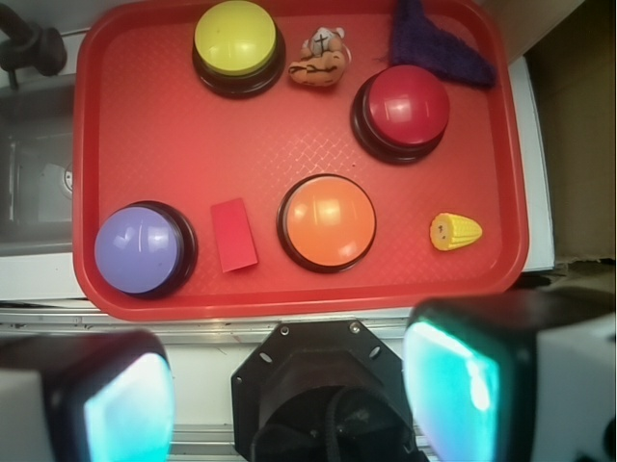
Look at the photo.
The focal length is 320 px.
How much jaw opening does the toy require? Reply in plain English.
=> A grasp on the toy requires a jaw opening of about 3.0 cm.
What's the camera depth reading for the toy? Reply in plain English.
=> The depth of the toy is 27.0 cm.
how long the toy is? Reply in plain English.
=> At its longest, the toy measures roughly 4.5 cm.
